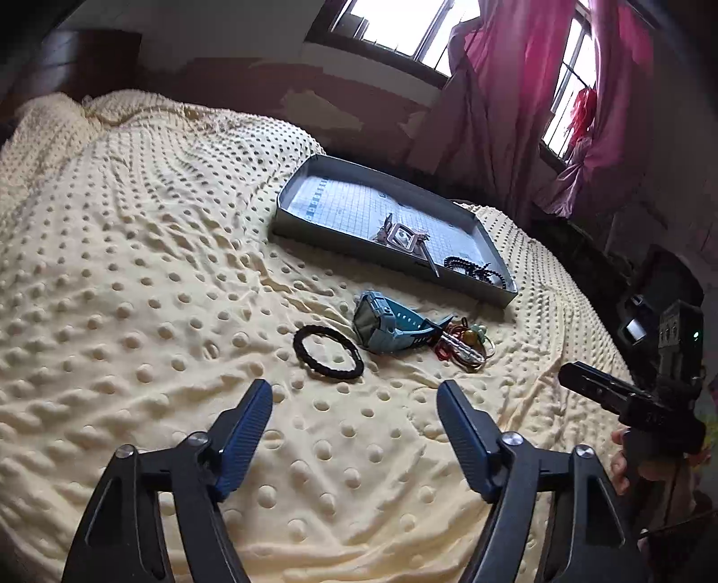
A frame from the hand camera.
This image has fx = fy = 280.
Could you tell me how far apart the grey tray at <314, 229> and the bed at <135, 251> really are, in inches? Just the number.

7.4

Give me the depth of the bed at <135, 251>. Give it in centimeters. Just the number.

15.2

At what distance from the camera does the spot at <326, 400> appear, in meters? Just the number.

0.162

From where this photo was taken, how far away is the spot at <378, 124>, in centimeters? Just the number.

100.1

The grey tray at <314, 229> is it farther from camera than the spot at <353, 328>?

yes

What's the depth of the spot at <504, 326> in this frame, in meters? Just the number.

0.332

